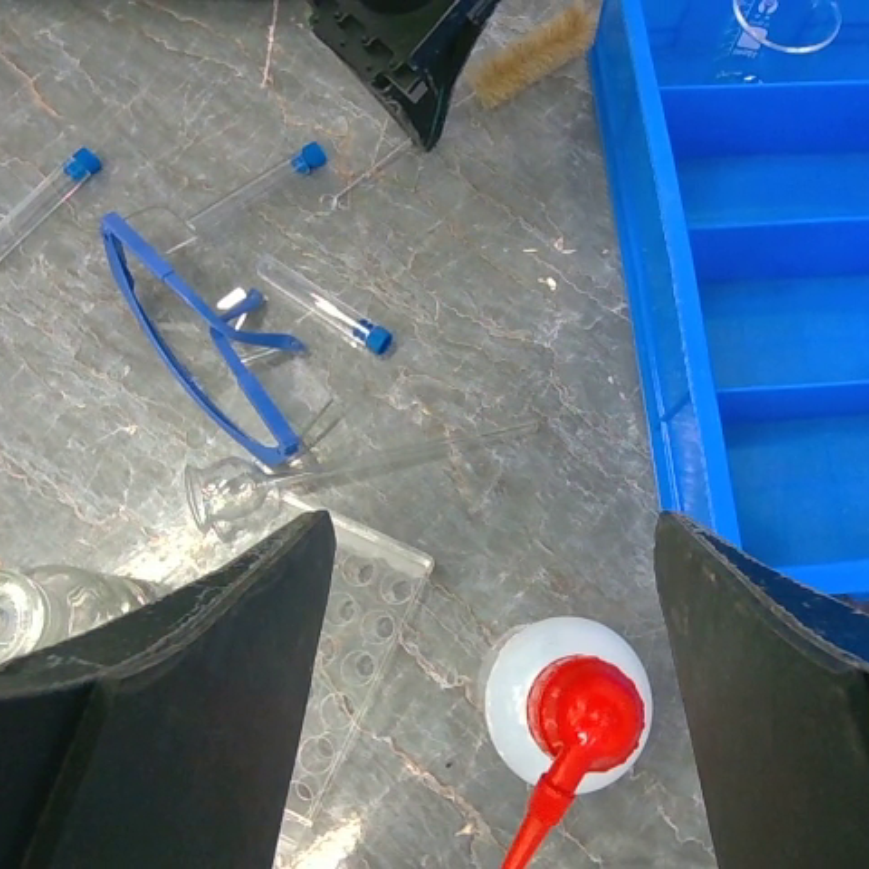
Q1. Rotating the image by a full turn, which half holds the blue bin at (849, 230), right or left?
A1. right

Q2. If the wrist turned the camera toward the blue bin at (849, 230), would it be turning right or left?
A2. right

